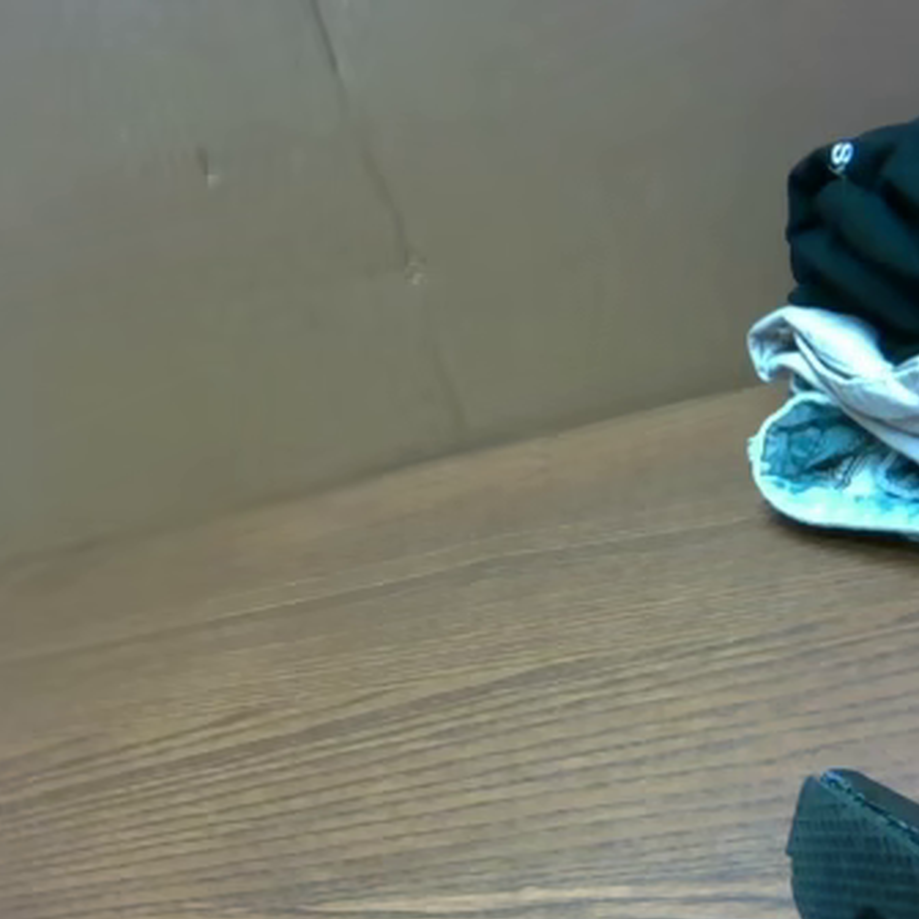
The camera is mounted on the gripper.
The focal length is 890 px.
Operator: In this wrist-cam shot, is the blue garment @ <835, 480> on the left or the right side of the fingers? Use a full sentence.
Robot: Measured against the claw, the blue garment @ <835, 480> lies right.
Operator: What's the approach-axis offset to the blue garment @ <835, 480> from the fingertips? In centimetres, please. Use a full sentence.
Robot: The forward offset of the blue garment @ <835, 480> from the gripper's fingertips along the gripper's axis is 30.9 centimetres.
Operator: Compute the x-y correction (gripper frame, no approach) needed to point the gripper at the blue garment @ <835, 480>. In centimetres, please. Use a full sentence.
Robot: The in-plane displacement from the gripper axis to the blue garment @ <835, 480> amounts to 21.4 centimetres right and 9.7 centimetres down.
